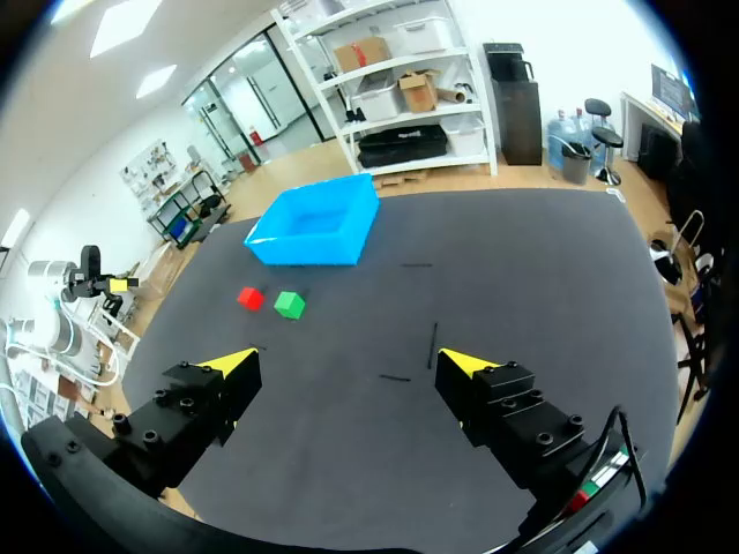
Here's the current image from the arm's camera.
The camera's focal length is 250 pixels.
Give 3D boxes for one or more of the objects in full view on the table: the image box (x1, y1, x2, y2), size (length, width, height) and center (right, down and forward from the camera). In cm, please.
- green cube: [274, 292, 305, 320]; [3.6, 3.5, 2.9]; [-11.8, 4.7, 36.0] cm

